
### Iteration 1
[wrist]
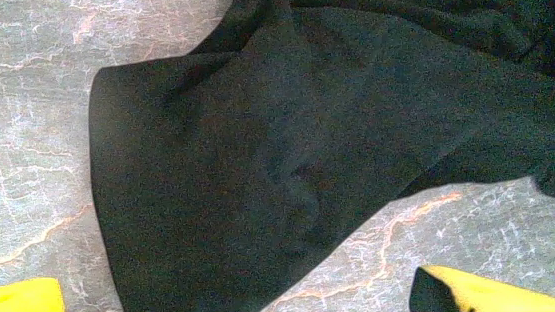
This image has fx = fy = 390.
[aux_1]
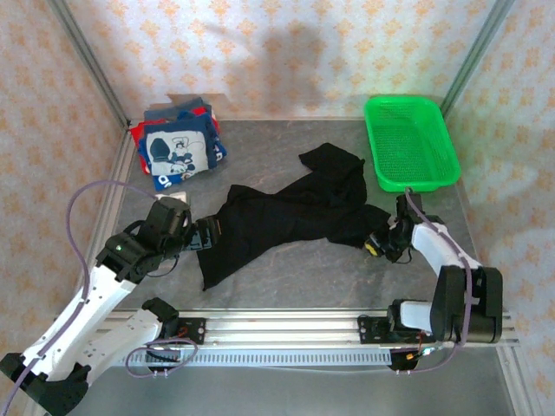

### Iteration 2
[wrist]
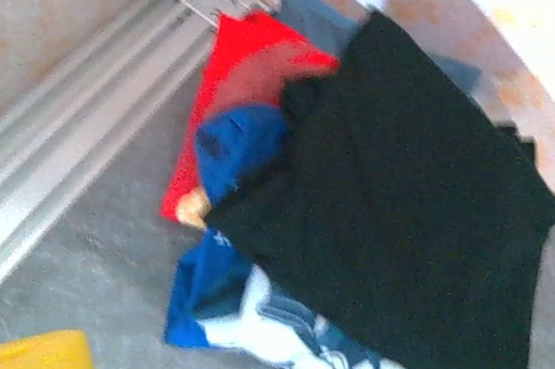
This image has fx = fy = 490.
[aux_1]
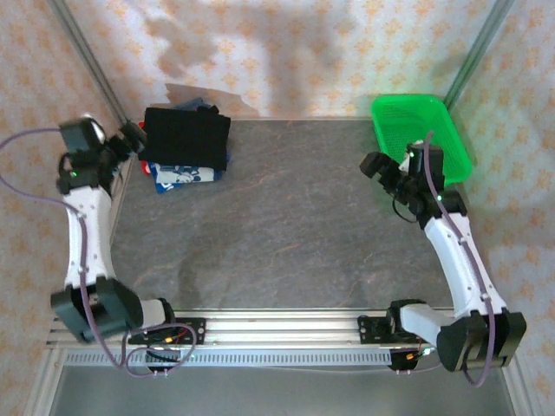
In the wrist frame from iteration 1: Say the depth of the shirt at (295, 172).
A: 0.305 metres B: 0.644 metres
A
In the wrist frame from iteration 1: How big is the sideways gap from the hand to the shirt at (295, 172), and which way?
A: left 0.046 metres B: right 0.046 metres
B
